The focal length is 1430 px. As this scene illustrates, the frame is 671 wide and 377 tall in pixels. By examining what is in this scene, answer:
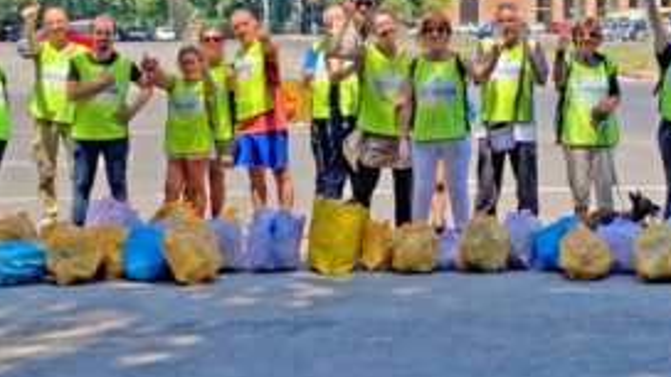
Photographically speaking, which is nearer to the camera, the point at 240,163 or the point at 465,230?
the point at 465,230

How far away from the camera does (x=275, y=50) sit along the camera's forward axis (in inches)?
445

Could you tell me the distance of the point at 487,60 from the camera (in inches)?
409

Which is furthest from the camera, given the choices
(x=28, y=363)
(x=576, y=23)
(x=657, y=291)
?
(x=576, y=23)

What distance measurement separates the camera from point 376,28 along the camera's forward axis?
10.2 metres

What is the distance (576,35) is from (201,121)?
9.53ft

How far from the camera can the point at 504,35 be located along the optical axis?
408 inches

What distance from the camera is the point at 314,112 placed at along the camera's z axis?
11.3 meters

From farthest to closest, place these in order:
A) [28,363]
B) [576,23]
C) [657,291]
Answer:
[576,23] > [657,291] > [28,363]

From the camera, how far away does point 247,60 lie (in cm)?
1123

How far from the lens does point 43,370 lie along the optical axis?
7.01 metres

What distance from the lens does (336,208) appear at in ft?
31.1

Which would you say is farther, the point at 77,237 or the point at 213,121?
the point at 213,121

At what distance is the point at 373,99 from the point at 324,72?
3.82ft

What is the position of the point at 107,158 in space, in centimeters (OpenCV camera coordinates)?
(-170, -23, 1091)

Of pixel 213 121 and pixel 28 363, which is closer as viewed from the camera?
pixel 28 363

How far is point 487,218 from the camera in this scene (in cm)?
956

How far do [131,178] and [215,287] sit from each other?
7045 millimetres

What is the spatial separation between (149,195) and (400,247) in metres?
5.46

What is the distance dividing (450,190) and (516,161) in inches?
34.8

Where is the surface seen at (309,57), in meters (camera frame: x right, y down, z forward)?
(-0.21, -1.05, 11.50)

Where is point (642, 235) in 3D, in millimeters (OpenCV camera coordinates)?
(1966, 304, 9100)

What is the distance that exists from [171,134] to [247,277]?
1.90m
